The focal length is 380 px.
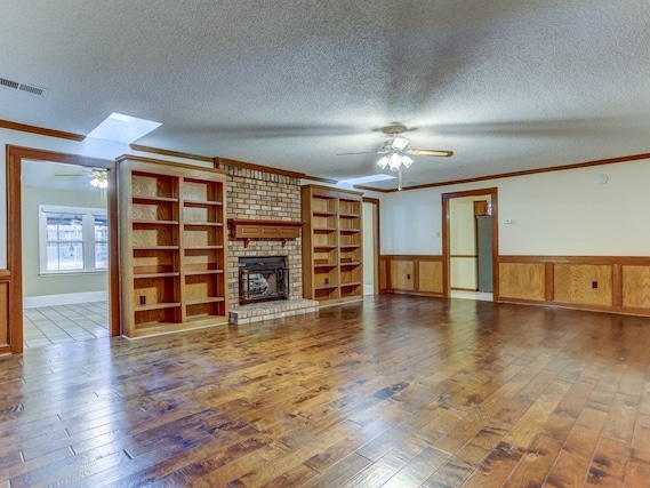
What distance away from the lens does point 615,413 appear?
7.93 feet

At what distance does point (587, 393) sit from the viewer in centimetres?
273

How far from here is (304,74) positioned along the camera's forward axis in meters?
2.92

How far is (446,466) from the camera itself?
1.86m

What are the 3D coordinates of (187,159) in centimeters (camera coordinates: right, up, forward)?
(-197, 122, 549)

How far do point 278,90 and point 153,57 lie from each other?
3.18ft

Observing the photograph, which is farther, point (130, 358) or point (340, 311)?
point (340, 311)

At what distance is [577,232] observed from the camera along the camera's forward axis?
6299 mm

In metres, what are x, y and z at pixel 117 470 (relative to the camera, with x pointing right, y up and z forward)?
(-1.02, -1.11, 1.88)

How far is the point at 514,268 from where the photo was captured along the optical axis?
6986 mm

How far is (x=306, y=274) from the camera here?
6789 mm

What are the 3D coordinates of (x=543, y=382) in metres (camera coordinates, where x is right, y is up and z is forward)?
(1.71, -1.09, 2.97)

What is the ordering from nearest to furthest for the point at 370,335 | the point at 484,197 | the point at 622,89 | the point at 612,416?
the point at 612,416, the point at 622,89, the point at 370,335, the point at 484,197

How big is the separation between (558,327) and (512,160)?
8.53ft

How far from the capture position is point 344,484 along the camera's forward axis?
175 cm

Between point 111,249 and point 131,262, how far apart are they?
1.22 ft

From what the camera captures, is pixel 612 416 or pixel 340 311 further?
pixel 340 311

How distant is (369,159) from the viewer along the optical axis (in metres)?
5.80

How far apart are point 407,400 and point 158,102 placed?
3259 mm

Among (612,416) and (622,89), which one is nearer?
(612,416)

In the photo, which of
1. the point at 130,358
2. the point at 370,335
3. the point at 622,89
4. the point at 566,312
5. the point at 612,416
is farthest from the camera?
the point at 566,312

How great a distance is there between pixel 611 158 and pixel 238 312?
6145mm

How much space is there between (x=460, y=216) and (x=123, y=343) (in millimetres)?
7681
